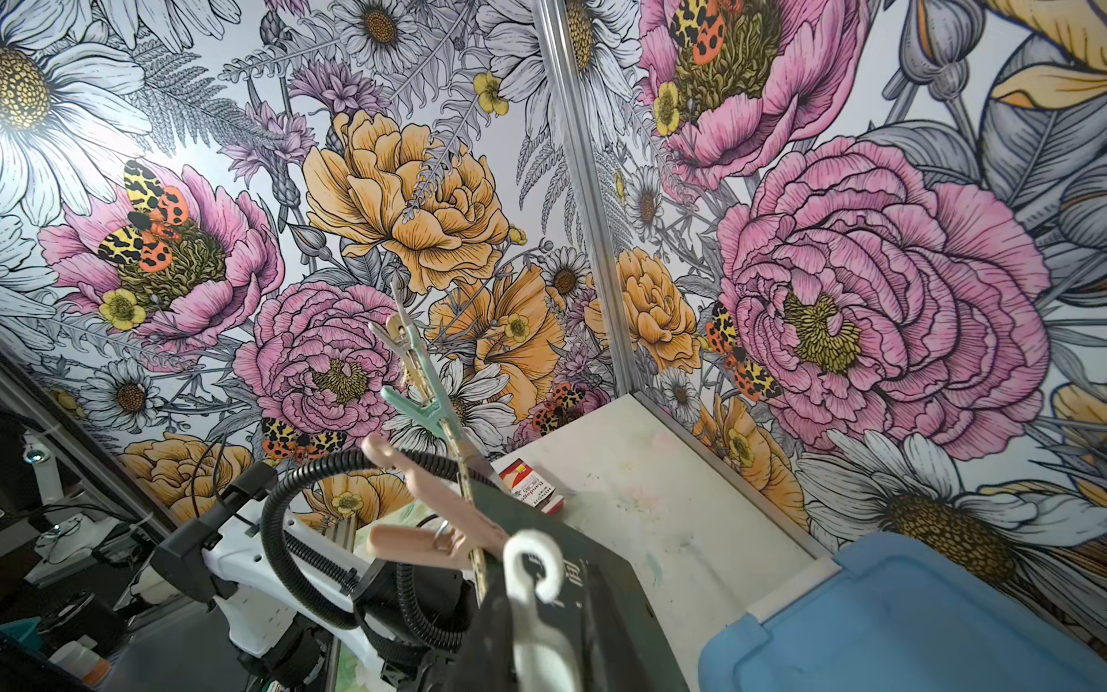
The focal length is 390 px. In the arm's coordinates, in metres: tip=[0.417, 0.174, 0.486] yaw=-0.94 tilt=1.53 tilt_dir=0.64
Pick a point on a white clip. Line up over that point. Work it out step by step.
White clip: pixel (543, 654)
Spot straight below the gripper: (546, 582)
Gap right in the picture ≈ 0.001 m
Gap up in the picture ≈ -0.016 m
Picture right, in the arm's axes = (cos(yaw), sin(yaw)) = (cos(-0.94), sin(-0.94)) = (0.590, -0.808)
Picture up, in the arm's axes = (-sin(yaw), cos(yaw)) = (0.808, 0.590)
Move = gap right × picture right + gap up × picture up = 0.001 × (0.590, -0.808) + (-0.016) × (0.808, 0.590) = (-0.012, -0.010) m
Goal = tip + move = (0.417, 0.174) + (-0.012, -0.010) = (0.405, 0.164) m
Length of the move = √((-0.012)² + (-0.010)²) = 0.016 m
Lined up before the move (within 0.02 m)? 0.016 < 0.02, so yes
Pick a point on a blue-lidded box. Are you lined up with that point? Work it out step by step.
Blue-lidded box: pixel (893, 623)
Spot straight below the gripper: (546, 582)
Gap right in the picture ≈ 0.207 m
Gap up in the picture ≈ 0.122 m, after correcting for the viewing angle (in raw pixels, the point is below the landing spot)
Picture right, in the arm's axes = (cos(yaw), sin(yaw)) = (cos(-0.94), sin(-0.94)) = (0.590, -0.808)
Picture up, in the arm's axes = (-sin(yaw), cos(yaw)) = (0.808, 0.590)
Move = gap right × picture right + gap up × picture up = 0.207 × (0.590, -0.808) + 0.122 × (0.808, 0.590) = (0.221, -0.095) m
Goal = tip + move = (0.417, 0.174) + (0.221, -0.095) = (0.638, 0.079) m
Length of the move = √(0.221² + (-0.095)²) = 0.241 m
Lined up (within 0.02 m)? 0.241 ≥ 0.02, so no
